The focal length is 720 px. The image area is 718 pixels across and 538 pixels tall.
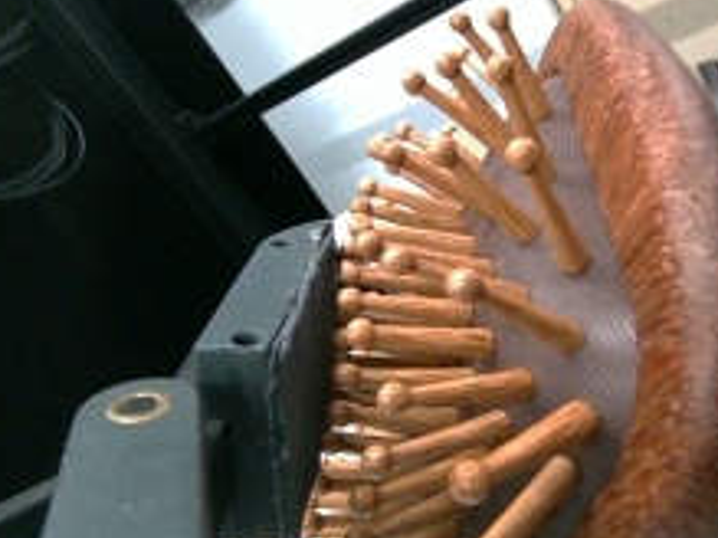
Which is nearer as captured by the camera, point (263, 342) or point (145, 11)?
point (263, 342)

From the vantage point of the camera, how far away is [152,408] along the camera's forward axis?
0.07m

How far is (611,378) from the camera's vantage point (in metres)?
0.08

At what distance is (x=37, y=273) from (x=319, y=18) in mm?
722

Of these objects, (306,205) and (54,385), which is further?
(306,205)

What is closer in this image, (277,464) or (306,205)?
(277,464)

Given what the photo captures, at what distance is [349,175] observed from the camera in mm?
1726

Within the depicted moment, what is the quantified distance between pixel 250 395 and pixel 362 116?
5.136 ft

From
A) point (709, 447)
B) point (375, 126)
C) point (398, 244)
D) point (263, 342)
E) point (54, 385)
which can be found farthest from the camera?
point (375, 126)

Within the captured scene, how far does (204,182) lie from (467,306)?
4.567ft

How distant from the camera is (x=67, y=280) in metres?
1.39

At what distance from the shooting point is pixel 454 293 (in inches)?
3.42

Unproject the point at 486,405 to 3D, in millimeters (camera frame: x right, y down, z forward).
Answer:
(16, 17, 87)

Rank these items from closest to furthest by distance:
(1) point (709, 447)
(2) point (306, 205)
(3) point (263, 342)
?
(1) point (709, 447) → (3) point (263, 342) → (2) point (306, 205)

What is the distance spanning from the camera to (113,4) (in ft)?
4.48

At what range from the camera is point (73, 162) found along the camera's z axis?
1.41 metres

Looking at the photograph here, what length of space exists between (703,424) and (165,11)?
144.0 cm

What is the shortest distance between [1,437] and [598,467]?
1.40 metres

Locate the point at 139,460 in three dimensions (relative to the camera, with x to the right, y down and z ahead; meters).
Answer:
(-0.019, 0.017, 0.066)

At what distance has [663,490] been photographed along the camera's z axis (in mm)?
60

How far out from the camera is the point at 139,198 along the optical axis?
4.809 feet

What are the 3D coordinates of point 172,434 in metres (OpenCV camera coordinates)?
(-0.017, 0.015, 0.069)

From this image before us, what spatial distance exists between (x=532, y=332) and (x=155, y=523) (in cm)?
4.6
